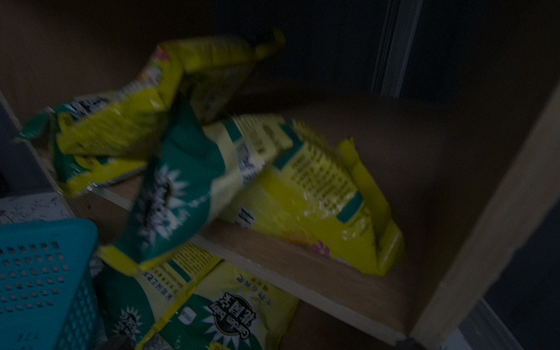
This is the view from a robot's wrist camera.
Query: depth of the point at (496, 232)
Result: 0.08 metres
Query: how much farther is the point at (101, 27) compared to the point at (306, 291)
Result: 0.12 metres
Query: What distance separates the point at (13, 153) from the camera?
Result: 0.46 metres
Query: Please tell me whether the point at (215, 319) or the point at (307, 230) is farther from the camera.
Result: the point at (215, 319)
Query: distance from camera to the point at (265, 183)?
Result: 0.14 metres
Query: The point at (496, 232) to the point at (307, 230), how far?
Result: 0.08 metres
